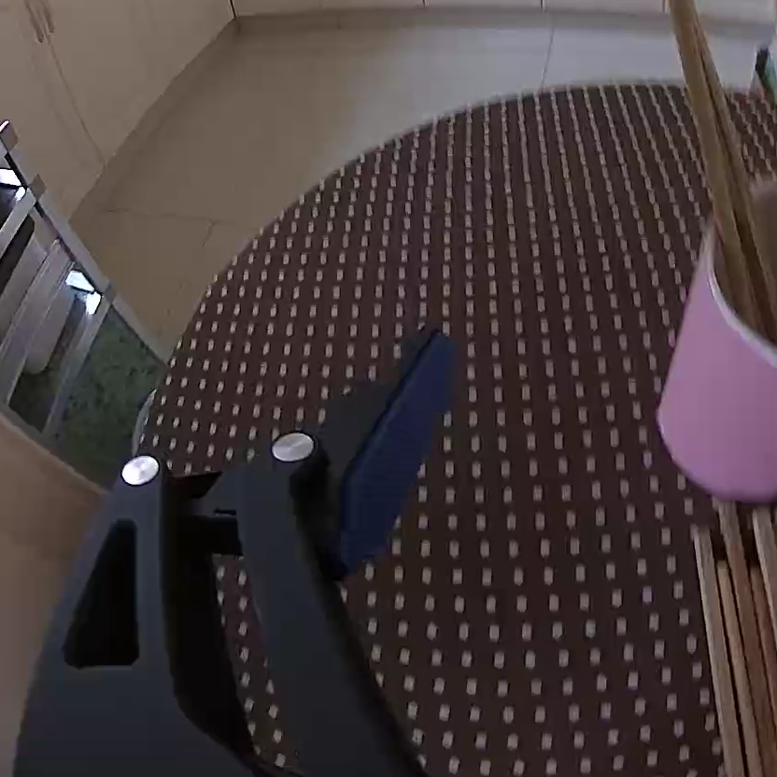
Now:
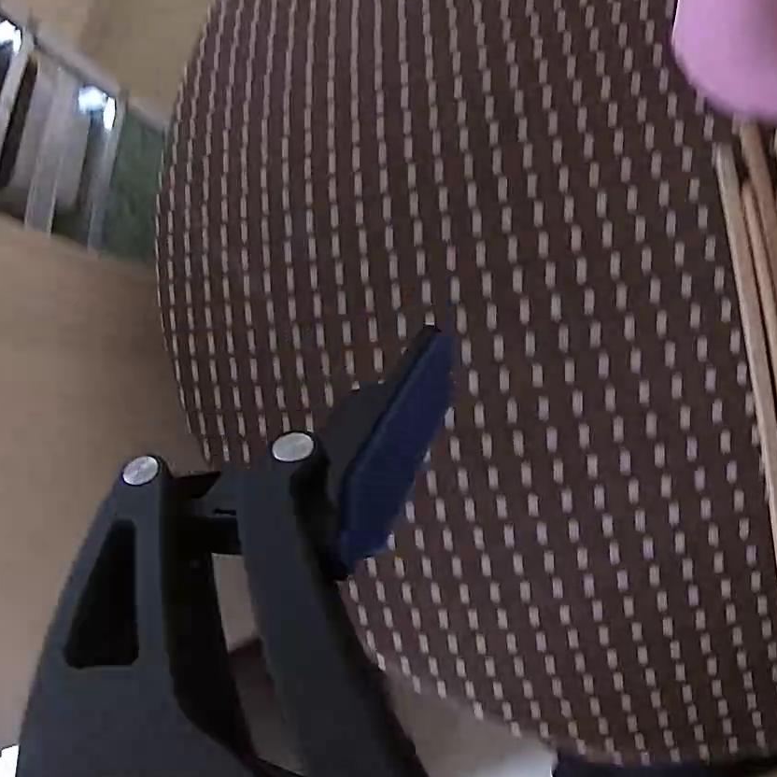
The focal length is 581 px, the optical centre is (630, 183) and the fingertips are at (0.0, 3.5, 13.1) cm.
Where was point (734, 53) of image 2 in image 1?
[715, 444]
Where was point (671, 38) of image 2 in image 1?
[656, 418]
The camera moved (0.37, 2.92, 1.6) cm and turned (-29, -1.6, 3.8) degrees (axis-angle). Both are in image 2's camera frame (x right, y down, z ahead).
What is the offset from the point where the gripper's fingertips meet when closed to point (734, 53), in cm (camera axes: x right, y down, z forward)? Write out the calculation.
Match in image 1: (715, 444)
Lens distortion: too large to triangulate
Estimated depth ≈ 18.7 cm
Right of the camera = (x - centre x) · depth / focal length = (734 - 630) · 18.7 / 581 = 3.3 cm
Down from the camera = (y - centre y) · depth / focal length = (53 - 183) · 18.7 / 581 = -4.2 cm
Offset = (right, down, depth) - fingertips = (3.3, -4.2, 18.7) - (0.0, 3.5, 13.1) = (3.3, -7.7, 5.6) cm
Between the fingers? no
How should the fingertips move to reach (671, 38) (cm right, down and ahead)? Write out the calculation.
Match in image 1: (656, 418)
Lens distortion: too large to triangulate
Estimated depth ≈ 21.7 cm
Right of the camera ≈ 1.5 cm
Down from the camera ≈ -5.6 cm
Offset = (right, down, depth) - fingertips = (1.5, -5.6, 21.7) - (0.0, 3.5, 13.1) = (1.5, -9.1, 8.6) cm
Between the fingers? no
